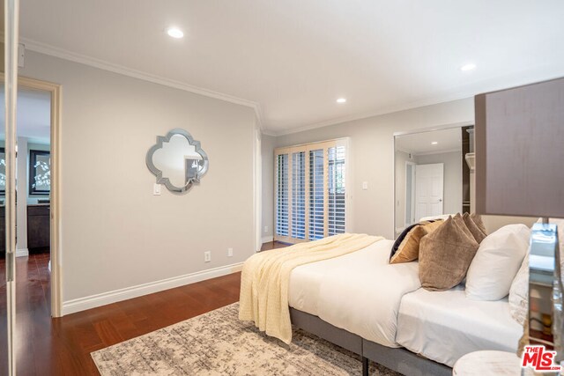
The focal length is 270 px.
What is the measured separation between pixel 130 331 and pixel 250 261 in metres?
1.17

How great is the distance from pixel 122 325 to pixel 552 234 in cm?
290

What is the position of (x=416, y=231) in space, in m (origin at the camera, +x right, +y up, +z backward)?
(0.98, -0.32, -2.00)

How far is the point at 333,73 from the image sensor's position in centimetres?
305

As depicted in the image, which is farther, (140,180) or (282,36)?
(140,180)

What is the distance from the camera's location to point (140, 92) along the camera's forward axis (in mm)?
3068

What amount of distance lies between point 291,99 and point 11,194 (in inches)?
134

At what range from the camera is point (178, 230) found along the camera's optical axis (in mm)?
3344

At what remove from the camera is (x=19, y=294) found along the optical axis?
3.14 m

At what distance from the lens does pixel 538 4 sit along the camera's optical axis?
1921 millimetres

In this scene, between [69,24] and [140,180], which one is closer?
[69,24]

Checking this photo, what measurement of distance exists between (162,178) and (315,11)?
2348mm

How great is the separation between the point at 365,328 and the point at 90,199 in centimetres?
276

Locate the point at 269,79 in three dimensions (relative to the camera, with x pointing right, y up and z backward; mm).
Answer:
(-150, 1275, -3219)

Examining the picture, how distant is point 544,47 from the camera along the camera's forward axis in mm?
2494

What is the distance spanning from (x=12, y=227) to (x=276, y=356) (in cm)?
167

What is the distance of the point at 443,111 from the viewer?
3787 millimetres

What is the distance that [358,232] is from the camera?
4.68m

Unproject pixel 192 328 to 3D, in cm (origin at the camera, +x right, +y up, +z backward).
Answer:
(-76, -119, -231)

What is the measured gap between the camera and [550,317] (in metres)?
0.68

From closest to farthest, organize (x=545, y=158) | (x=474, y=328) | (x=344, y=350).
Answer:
(x=545, y=158)
(x=474, y=328)
(x=344, y=350)

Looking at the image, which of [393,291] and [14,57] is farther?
[393,291]

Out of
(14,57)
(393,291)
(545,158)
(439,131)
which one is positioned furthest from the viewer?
(439,131)
